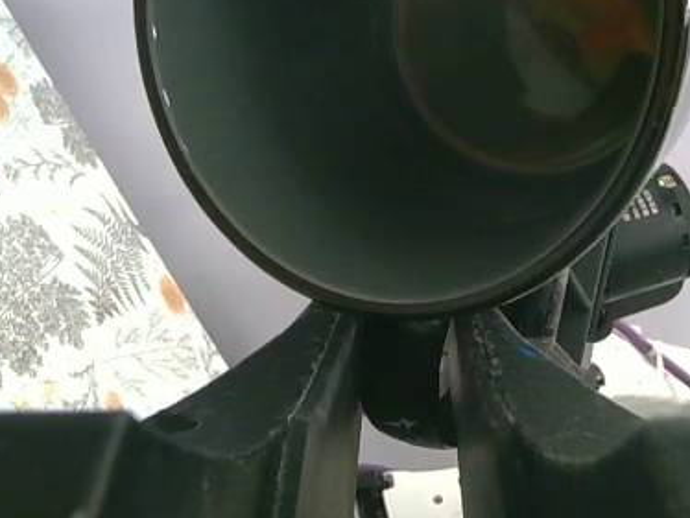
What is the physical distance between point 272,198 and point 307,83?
2.7 cm

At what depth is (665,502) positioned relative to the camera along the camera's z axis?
31 mm

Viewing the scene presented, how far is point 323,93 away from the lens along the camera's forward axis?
0.14m

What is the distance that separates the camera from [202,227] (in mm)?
755

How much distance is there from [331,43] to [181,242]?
0.65 m

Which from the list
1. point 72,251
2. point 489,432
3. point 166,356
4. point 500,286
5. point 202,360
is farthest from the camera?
point 202,360

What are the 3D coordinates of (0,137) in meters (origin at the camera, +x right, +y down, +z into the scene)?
(-0.257, -0.092, 0.559)

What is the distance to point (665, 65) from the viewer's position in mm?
75

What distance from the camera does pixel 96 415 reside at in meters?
0.04

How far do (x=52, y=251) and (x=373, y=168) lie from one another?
479 mm

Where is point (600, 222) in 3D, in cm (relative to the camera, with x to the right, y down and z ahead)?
(3.2, -0.5, 8.8)

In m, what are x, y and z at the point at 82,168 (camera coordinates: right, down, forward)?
(-0.230, -0.081, 0.655)

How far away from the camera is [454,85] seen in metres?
0.14

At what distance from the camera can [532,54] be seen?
0.13 m

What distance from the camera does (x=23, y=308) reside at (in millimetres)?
500

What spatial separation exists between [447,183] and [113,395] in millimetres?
472

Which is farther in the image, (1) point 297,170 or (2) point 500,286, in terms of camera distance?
(1) point 297,170

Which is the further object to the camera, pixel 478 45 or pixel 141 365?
pixel 141 365

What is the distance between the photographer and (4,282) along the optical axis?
495 millimetres

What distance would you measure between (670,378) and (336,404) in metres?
0.40

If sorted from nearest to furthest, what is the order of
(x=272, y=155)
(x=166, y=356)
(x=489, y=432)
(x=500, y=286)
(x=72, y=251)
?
1. (x=489, y=432)
2. (x=500, y=286)
3. (x=272, y=155)
4. (x=72, y=251)
5. (x=166, y=356)

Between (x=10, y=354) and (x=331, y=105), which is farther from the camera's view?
(x=10, y=354)

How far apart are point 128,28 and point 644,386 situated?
1.817ft
